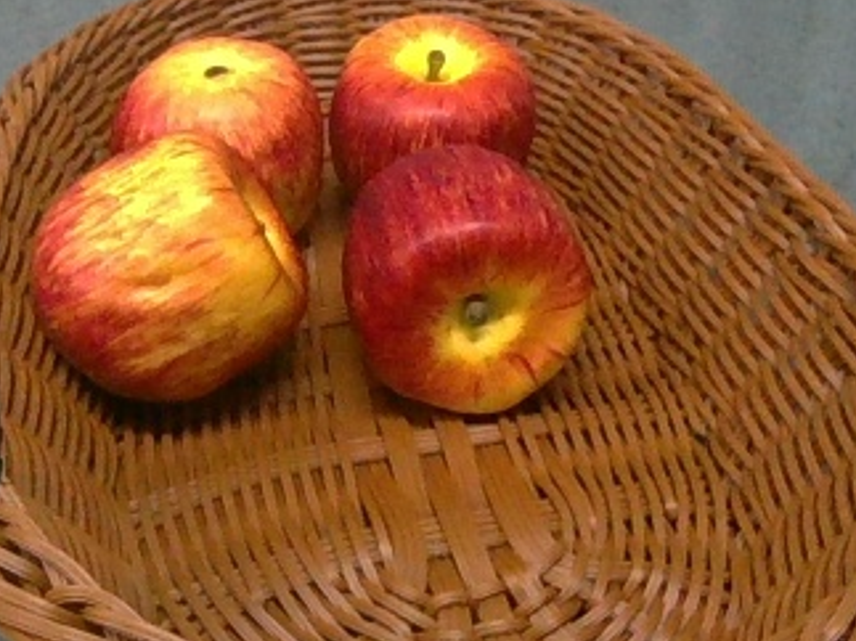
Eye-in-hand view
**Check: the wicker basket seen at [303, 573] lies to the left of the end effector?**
yes

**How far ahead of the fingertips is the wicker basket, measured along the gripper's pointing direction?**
0.088 m

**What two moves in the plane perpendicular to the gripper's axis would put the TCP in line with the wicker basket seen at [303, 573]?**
left by 0.015 m, then down by 0.136 m

